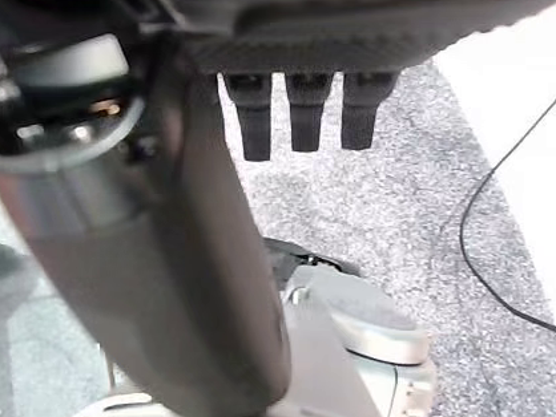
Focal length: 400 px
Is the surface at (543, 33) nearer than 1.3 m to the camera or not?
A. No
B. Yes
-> B
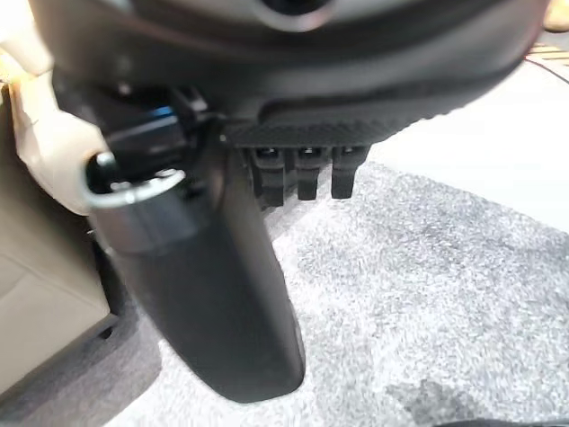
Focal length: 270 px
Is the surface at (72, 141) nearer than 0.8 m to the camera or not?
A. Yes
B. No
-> A
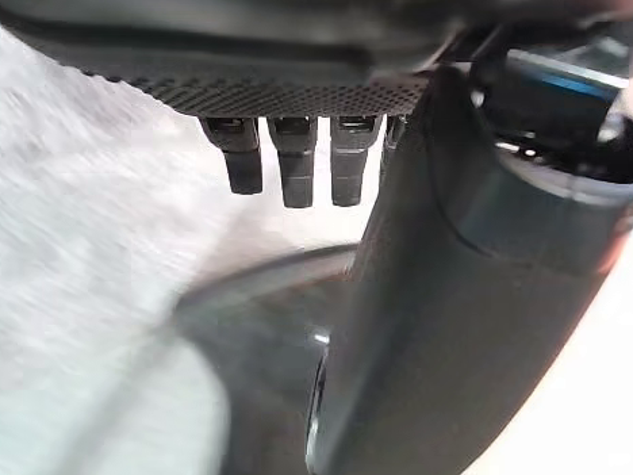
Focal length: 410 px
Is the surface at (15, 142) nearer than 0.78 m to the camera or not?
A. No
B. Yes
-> B
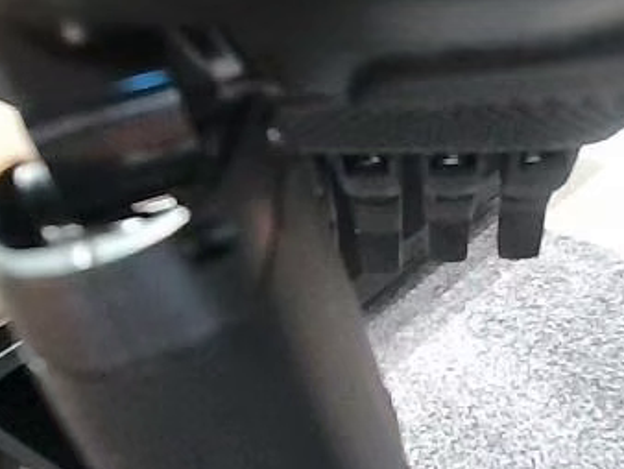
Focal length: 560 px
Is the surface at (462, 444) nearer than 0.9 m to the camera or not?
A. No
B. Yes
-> B
